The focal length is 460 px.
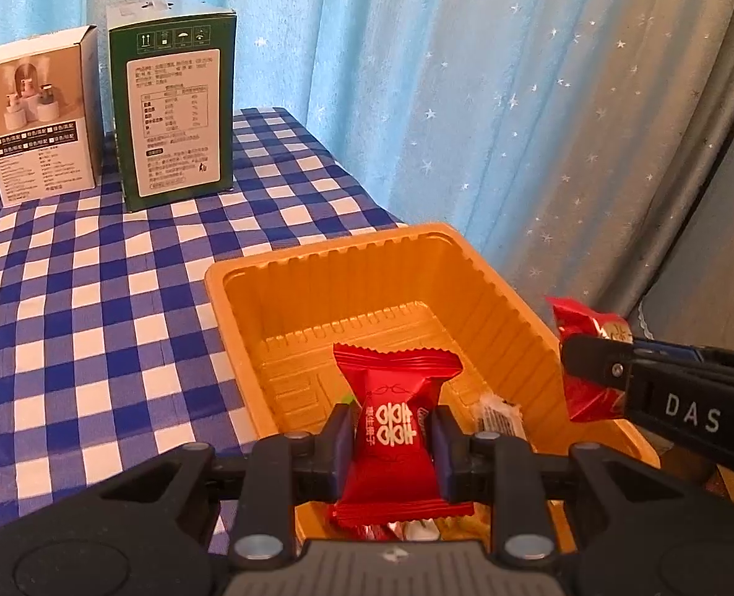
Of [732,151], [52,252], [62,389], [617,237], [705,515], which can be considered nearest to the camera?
[705,515]

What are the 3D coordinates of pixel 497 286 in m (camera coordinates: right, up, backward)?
(0.101, 0.009, -0.349)

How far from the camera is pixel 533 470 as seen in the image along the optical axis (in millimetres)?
81

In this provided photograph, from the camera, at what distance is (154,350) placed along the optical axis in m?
0.335

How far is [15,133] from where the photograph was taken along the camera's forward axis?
1.282 feet

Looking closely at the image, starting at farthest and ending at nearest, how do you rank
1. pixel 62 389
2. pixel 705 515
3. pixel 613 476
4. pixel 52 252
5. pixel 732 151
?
1. pixel 732 151
2. pixel 52 252
3. pixel 62 389
4. pixel 613 476
5. pixel 705 515

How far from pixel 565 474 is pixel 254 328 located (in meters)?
0.289

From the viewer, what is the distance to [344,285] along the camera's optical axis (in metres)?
0.370

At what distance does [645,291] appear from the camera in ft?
3.675

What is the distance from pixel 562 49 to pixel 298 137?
577 mm

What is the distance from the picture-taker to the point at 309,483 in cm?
9.3

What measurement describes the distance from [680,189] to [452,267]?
91.8 cm

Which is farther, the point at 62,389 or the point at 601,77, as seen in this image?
the point at 601,77

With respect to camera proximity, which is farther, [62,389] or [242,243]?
[242,243]

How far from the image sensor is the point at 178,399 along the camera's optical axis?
12.13 inches

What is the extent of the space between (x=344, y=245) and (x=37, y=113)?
395 millimetres

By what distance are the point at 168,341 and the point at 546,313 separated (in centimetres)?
116.4

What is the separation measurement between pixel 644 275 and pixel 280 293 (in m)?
1.100

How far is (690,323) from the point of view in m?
0.950

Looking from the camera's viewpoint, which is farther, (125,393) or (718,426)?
(125,393)

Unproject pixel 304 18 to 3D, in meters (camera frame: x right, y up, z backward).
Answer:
(-0.106, 0.446, -0.637)

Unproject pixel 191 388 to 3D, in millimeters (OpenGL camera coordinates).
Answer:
(-129, -66, -317)

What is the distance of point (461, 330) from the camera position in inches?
14.99
